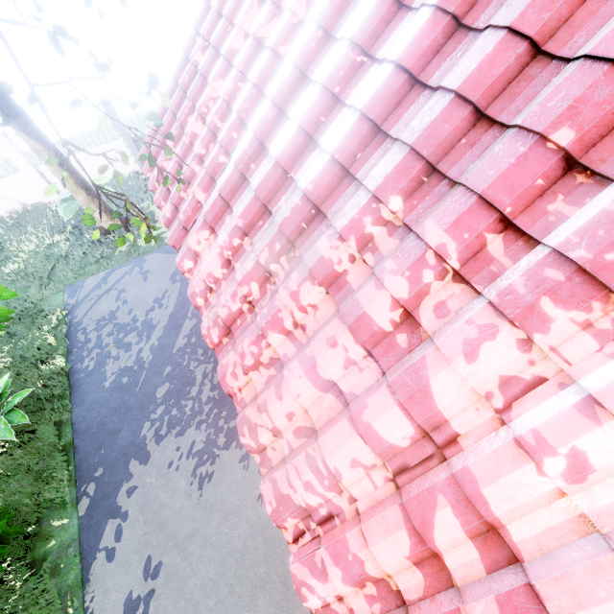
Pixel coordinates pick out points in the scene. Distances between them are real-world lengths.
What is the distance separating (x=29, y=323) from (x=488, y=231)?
1102 cm

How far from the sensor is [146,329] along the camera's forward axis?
26.2 feet

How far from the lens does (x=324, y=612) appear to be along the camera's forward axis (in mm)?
2340

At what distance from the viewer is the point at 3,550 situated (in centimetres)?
498

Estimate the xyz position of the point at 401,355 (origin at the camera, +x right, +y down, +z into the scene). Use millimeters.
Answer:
(672, 345, 2184)

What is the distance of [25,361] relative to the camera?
764 cm

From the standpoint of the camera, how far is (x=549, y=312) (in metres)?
1.60

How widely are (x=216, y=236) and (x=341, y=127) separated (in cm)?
213

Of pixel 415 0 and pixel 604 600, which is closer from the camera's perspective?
pixel 604 600

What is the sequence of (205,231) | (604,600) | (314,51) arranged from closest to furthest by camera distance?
(604,600) → (314,51) → (205,231)

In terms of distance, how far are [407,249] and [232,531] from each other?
19.2ft

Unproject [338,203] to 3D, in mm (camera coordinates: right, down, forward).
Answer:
(278, -919, 2736)

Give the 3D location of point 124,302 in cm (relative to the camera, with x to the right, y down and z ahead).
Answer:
(-509, -12, 855)

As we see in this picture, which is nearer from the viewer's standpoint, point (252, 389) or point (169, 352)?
point (252, 389)

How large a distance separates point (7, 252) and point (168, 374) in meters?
7.69

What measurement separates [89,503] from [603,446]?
25.6ft

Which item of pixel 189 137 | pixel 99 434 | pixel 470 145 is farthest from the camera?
pixel 99 434

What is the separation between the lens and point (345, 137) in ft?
8.71

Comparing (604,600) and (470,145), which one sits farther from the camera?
(470,145)

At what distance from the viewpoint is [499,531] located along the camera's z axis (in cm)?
168

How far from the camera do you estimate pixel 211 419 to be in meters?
6.56

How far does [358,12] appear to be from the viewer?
2.77 meters

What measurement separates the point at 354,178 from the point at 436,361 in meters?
1.68
